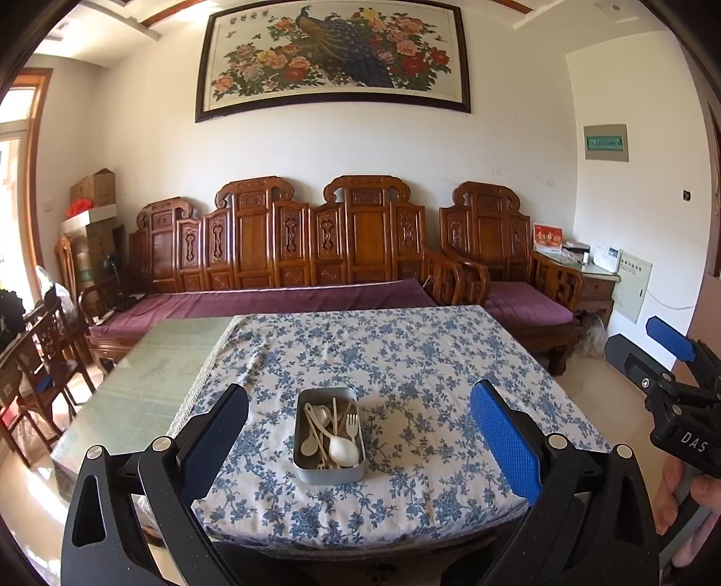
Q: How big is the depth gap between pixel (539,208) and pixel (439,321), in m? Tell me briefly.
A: 0.69 m farther.
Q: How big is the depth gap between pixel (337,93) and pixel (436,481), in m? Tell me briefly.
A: 0.91 m farther.
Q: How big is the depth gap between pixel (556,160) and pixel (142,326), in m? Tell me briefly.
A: 0.39 m farther.
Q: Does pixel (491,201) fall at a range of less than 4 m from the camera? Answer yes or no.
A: Yes
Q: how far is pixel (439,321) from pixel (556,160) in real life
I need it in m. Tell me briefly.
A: Approximately 1.79 m.
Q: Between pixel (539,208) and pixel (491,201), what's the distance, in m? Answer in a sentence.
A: My estimate is 0.47 m.
